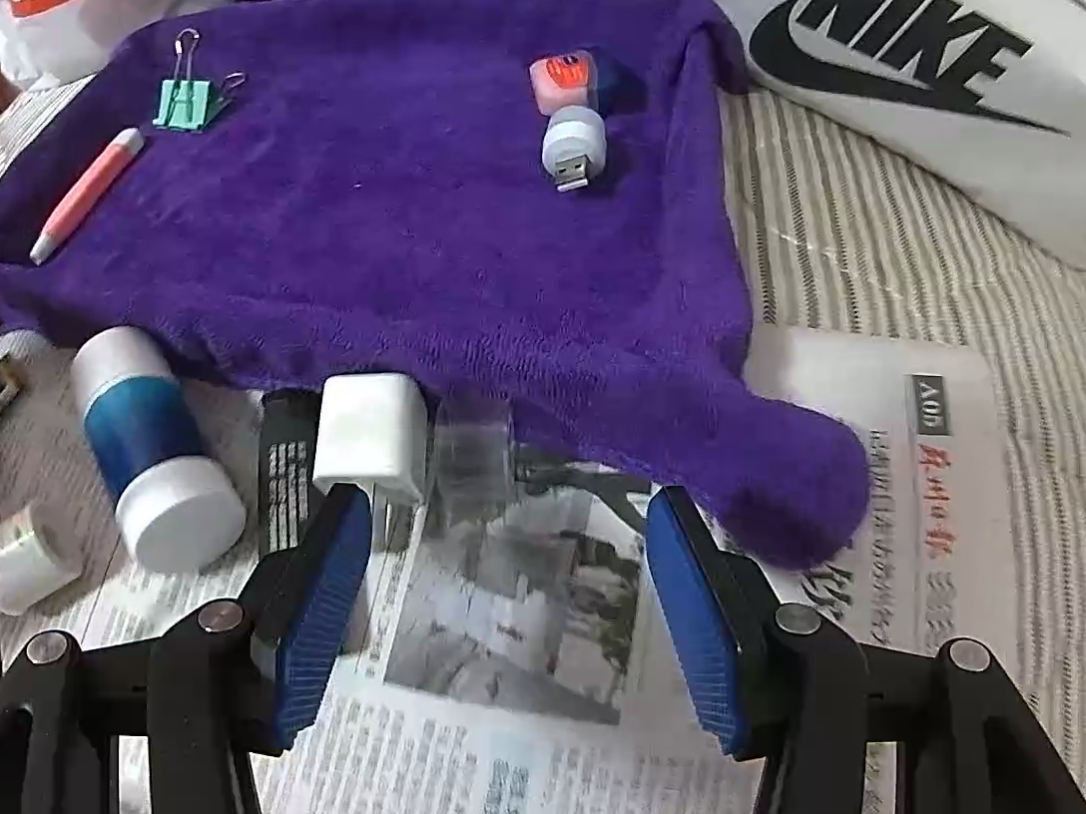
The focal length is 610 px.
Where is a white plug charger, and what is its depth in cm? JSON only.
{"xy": [367, 432], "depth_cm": 15.1}
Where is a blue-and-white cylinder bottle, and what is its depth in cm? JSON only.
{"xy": [143, 442], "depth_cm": 14.4}
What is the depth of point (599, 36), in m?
0.260
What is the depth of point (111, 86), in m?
0.282
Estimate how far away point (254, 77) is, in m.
0.299
